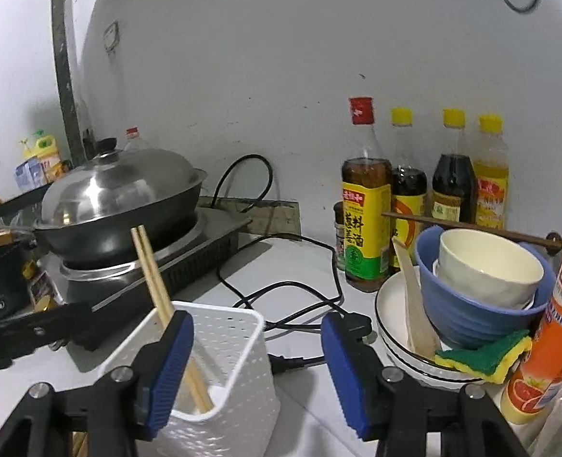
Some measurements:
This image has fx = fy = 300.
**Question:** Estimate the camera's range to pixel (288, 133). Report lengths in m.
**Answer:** 0.531

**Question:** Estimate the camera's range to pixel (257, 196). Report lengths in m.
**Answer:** 0.629

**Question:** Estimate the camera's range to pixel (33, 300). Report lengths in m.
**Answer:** 0.349

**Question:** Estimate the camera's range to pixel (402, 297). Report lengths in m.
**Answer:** 0.331

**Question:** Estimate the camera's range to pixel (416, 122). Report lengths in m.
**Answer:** 0.394

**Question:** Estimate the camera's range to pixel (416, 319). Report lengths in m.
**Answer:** 0.263

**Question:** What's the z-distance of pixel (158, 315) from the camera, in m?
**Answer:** 0.223

